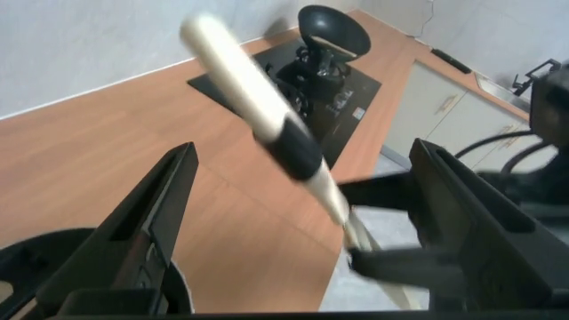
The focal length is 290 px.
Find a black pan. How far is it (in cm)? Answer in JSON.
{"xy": [324, 23], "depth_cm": 108.5}
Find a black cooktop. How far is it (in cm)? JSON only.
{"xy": [332, 121], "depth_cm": 80.6}
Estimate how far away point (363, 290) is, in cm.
142.8
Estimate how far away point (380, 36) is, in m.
1.674
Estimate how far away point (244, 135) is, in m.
0.625
